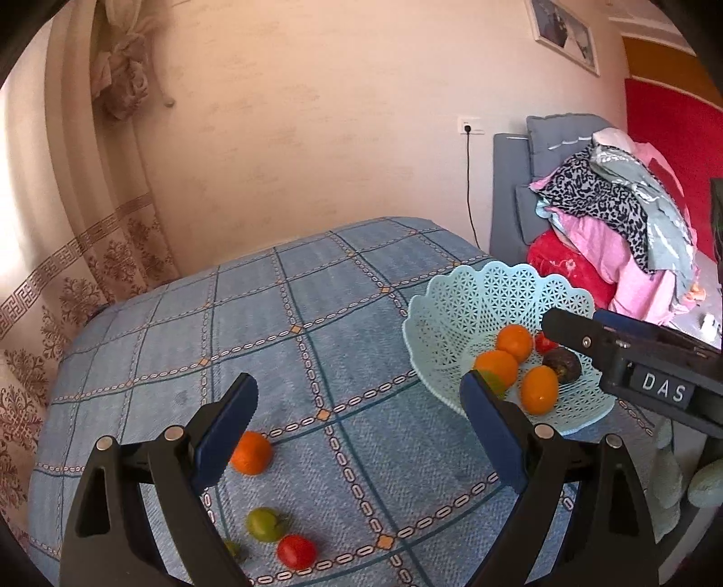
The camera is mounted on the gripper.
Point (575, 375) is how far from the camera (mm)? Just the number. 184
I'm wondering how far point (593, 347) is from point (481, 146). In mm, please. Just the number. 1526
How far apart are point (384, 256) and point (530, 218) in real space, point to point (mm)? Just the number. 1229
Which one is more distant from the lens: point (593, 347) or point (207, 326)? point (207, 326)
